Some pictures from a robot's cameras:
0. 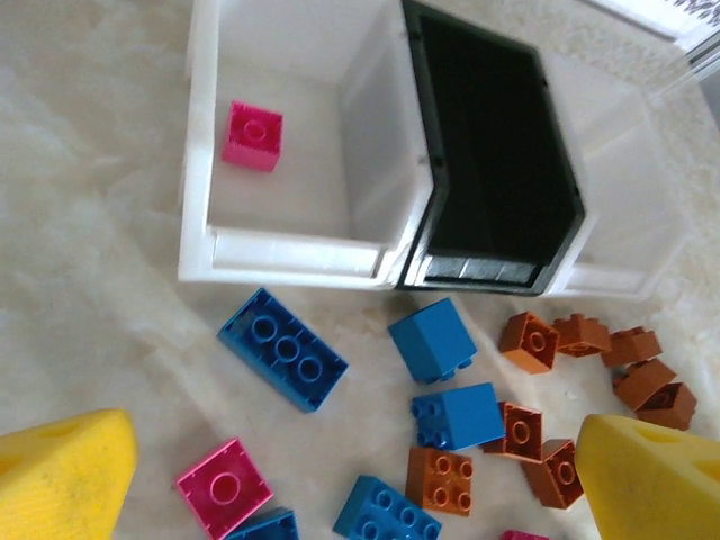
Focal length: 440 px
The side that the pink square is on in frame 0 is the left.
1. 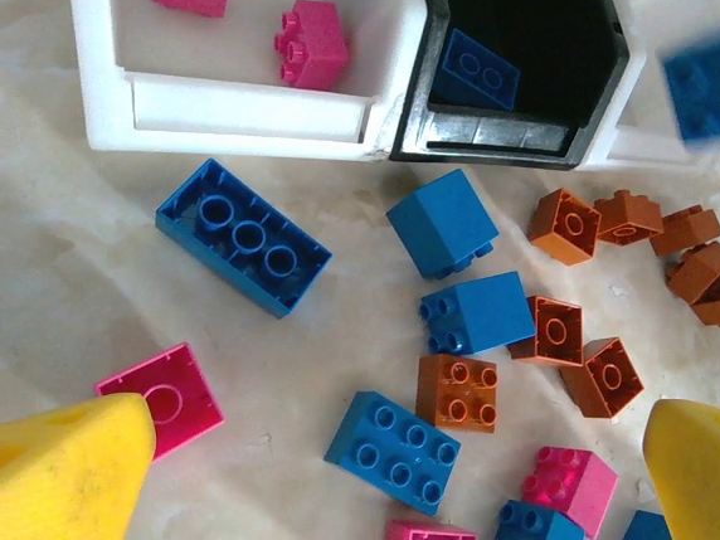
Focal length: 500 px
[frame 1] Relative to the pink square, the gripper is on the left.
